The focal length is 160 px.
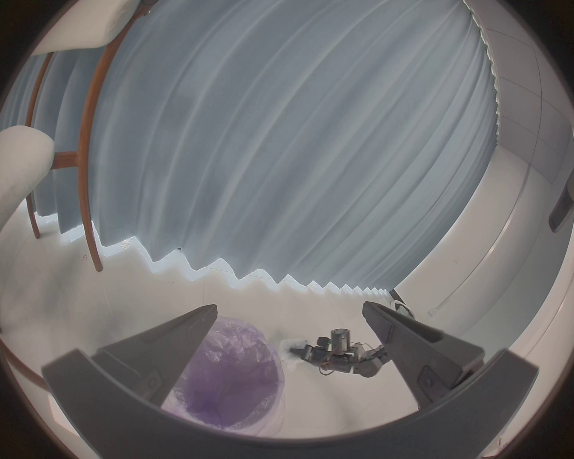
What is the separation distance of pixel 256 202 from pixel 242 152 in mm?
207

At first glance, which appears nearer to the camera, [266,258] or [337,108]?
[337,108]

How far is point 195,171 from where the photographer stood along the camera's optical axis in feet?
1.311

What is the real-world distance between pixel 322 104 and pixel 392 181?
0.461 meters

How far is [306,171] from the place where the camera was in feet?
1.559

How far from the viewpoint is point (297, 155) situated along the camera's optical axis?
18.80 inches

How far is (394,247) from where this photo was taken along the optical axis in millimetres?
1015

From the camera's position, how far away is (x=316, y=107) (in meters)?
0.404

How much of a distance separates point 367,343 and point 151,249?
1277 mm

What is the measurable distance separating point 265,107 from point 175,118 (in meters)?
0.234

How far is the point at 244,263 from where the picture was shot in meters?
0.641

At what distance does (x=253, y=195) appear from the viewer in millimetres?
540

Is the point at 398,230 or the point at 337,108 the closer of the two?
the point at 337,108

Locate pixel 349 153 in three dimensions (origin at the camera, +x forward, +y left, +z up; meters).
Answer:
(0.531, -0.238, 0.295)

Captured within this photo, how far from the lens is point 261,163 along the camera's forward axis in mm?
467

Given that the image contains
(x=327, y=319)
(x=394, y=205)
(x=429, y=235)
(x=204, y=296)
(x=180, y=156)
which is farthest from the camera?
(x=429, y=235)

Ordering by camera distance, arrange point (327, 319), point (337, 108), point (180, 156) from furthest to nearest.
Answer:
1. point (327, 319)
2. point (337, 108)
3. point (180, 156)

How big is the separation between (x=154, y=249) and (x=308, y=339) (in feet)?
2.461

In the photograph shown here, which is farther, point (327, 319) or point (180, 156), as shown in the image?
point (327, 319)

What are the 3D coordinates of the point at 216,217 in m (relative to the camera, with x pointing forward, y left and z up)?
(0.447, 0.217, 0.039)

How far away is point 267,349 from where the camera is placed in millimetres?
286

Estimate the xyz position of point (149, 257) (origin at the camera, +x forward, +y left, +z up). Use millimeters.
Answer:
(483, 551, -109)

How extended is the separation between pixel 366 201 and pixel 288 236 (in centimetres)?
39.5
